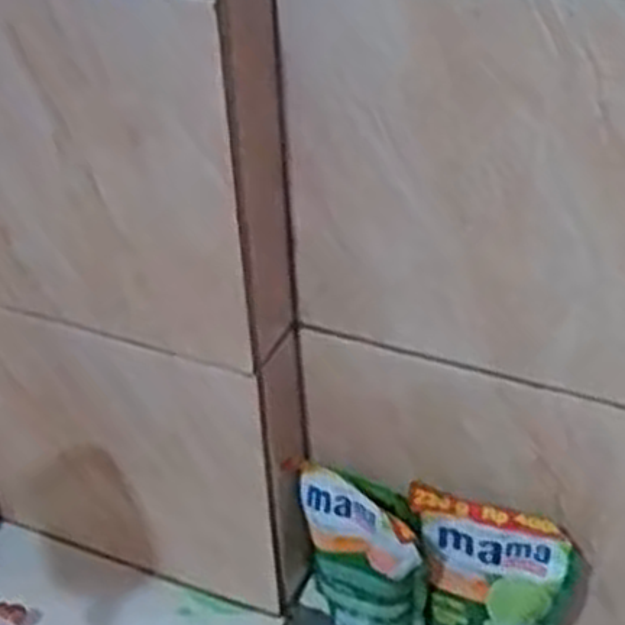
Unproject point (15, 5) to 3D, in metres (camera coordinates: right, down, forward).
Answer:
(-0.168, -0.174, 0.639)

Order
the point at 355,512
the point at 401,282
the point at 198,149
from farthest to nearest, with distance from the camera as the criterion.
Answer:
the point at 355,512
the point at 401,282
the point at 198,149

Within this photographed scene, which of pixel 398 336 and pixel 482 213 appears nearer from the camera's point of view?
pixel 482 213

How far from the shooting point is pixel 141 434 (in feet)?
2.688

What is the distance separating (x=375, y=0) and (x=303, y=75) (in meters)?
0.065

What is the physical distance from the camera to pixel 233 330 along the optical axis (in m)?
0.694

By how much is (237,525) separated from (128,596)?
114 millimetres

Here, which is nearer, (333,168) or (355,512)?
(333,168)

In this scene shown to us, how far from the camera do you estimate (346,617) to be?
0.848 meters

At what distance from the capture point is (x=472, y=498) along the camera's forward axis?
0.768 meters

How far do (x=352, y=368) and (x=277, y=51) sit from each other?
9.15 inches

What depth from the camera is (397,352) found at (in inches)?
28.72

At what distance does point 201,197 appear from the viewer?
628 millimetres

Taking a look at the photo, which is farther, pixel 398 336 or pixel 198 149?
pixel 398 336

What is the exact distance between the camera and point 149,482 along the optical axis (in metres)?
0.865

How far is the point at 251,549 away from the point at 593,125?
1.440 ft

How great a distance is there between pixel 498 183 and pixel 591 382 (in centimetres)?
14.1

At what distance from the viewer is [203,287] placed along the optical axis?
2.222ft

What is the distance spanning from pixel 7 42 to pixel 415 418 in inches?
14.04

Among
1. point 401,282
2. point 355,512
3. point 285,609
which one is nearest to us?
point 401,282

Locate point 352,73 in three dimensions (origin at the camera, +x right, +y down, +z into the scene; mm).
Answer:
(22, -131, 617)

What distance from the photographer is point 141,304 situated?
718 millimetres

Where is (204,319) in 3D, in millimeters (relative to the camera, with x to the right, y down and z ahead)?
(-67, 4, 700)
